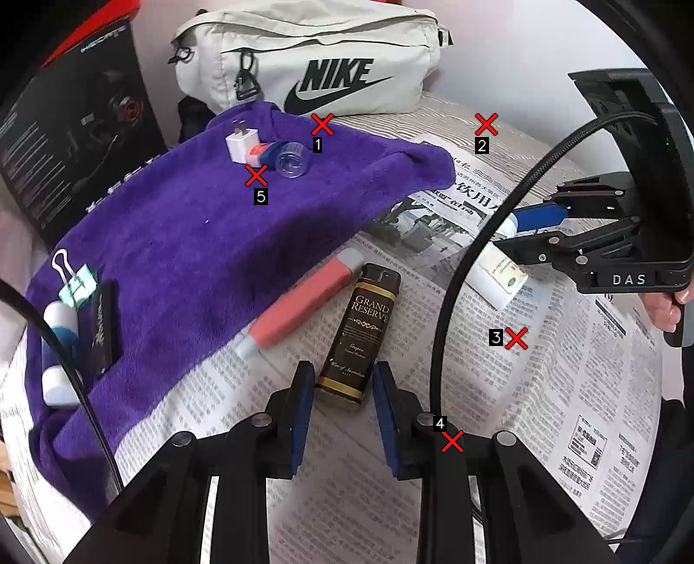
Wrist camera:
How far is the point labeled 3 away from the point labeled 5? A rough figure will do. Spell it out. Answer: nine inches
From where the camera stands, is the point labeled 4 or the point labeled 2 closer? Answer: the point labeled 4
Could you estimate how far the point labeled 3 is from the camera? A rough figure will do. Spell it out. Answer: five inches
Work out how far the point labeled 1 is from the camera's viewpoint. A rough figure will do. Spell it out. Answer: eight inches
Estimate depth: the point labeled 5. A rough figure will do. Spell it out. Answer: eight inches
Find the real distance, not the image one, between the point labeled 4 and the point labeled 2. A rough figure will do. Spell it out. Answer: eighteen inches
